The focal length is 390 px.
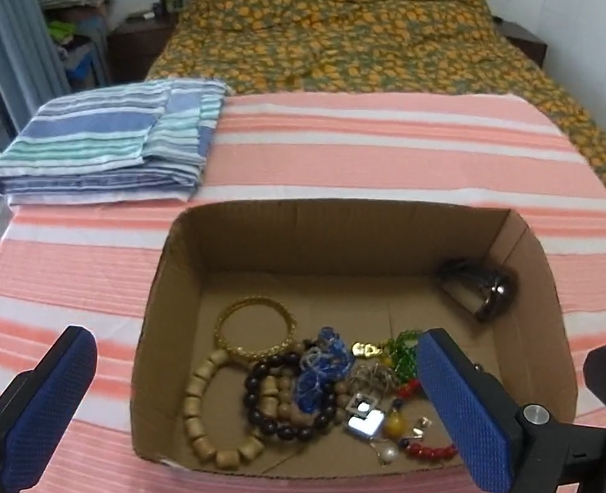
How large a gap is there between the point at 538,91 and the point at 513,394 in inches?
59.15

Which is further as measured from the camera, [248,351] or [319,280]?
[319,280]

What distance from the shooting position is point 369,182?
18.46 inches

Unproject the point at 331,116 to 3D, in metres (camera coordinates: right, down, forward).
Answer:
(0.046, -0.195, 0.566)

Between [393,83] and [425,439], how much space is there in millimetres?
1292

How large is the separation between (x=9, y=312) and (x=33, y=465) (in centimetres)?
36.2

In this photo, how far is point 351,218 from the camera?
315mm

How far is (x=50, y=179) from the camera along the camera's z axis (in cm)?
41.1

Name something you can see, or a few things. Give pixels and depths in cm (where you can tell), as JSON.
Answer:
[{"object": "folded blue striped cloth", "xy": [112, 142], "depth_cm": 44.4}, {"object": "orange patterned quilt", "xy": [384, 29], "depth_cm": 164.8}, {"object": "open cardboard box", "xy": [170, 283], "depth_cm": 28.5}, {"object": "gold bangle", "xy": [256, 328]}, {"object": "dark bead bracelet", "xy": [289, 402]}, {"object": "black watch", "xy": [477, 288], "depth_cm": 31.7}]

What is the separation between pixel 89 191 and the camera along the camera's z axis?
42.2 cm

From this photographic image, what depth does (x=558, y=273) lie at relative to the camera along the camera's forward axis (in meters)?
0.378

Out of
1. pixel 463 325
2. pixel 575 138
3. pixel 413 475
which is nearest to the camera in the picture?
pixel 413 475

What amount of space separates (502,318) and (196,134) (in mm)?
401

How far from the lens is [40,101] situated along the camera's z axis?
1354 millimetres

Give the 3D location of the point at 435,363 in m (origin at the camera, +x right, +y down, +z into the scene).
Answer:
(0.038, 0.033, 0.102)

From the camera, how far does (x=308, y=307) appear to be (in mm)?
348

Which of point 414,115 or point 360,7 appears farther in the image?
point 360,7

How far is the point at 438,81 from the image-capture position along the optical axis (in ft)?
4.422
